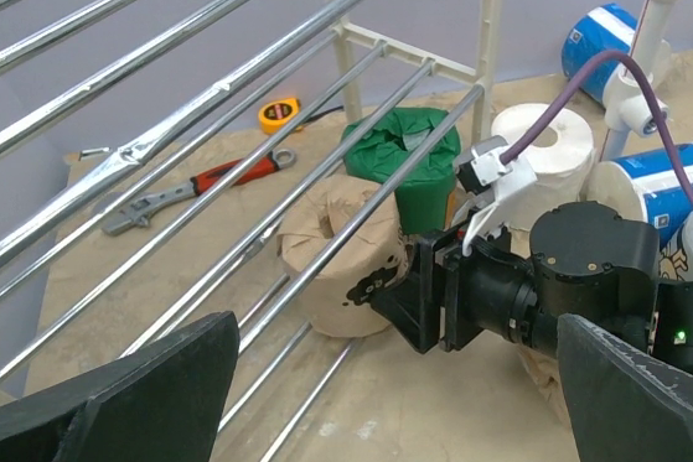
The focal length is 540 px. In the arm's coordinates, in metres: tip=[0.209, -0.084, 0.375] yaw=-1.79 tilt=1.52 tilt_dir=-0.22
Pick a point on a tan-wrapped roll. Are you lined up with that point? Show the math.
Tan-wrapped roll: at (370, 263)
Where the gripper would land, going straight down: below the image
Offset right in the image ≈ -0.043 m
Offset up in the image ≈ 0.189 m
Image right, in the arm's axes = (cos(yaw), sin(yaw)) = (cos(-1.79), sin(-1.79)) = (-0.217, -0.976)
Image up, in the arm's axes = (-sin(yaw), cos(yaw)) = (0.976, -0.217)
Move = offset right * image right + offset up * image up = -0.043 * (-0.217, -0.976) + 0.189 * (0.976, -0.217) = (0.194, 0.001) m
New position = tip + move = (0.209, -0.084) + (0.194, 0.001) = (0.403, -0.083) m
Length of the move = sqrt(0.194^2 + 0.001^2) = 0.194 m
Lined up (within 0.02 m)? 0.194 >= 0.02, so no
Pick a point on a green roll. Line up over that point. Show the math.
Green roll: at (373, 160)
Where the gripper would land, going straight down: below the image
Offset right in the image ≈ -0.044 m
Offset up in the image ≈ 0.293 m
Image right, in the arm's axes = (cos(yaw), sin(yaw)) = (cos(-1.79), sin(-1.79)) = (-0.217, -0.976)
Image up, in the arm's axes = (-sin(yaw), cos(yaw)) = (0.976, -0.217)
Move = offset right * image right + offset up * image up = -0.044 * (-0.217, -0.976) + 0.293 * (0.976, -0.217) = (0.296, -0.021) m
New position = tip + move = (0.209, -0.084) + (0.296, -0.021) = (0.505, -0.105) m
Length of the move = sqrt(0.296^2 + (-0.021)^2) = 0.297 m
Lined up already (within 0.02 m)? 0.297 >= 0.02, so no
